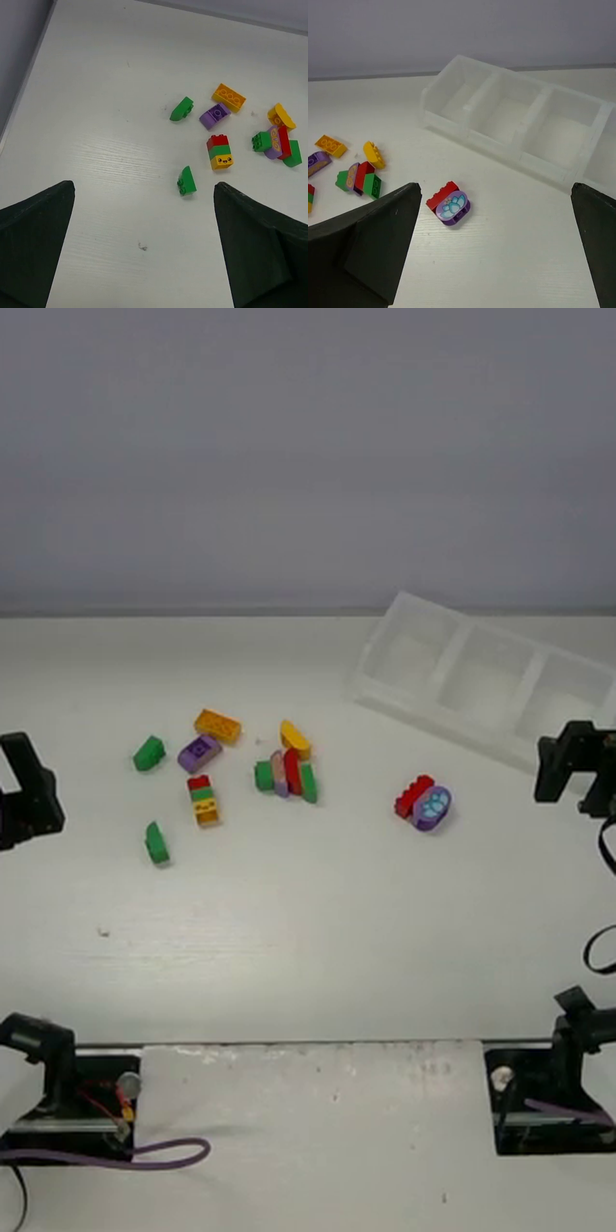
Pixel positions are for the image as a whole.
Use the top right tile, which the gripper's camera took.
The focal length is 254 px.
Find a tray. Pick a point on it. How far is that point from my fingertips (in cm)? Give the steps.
Where the fingertips would meet: at (494, 188), depth ~ 14.9 cm
Tray: at (561, 174), depth ~ 45.3 cm
Ahead = object depth - fingertip depth = 45.3 - 14.9 = 30.4 cm
Right of the fingertips ~ 12.0 cm
Down from the fingertips ~ 1.7 cm
Straight-line distance = sqrt(ahead**2 + right**2 + down**2) = sqrt(30.4**2 + 12.0**2 + 1.7**2) = 32.7 cm
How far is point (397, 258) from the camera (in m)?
0.12
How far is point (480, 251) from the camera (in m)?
0.43
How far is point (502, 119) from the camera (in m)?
0.58
